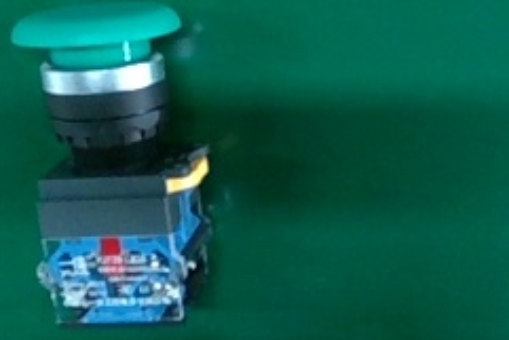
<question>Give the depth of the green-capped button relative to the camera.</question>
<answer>approx. 19.3 centimeters</answer>
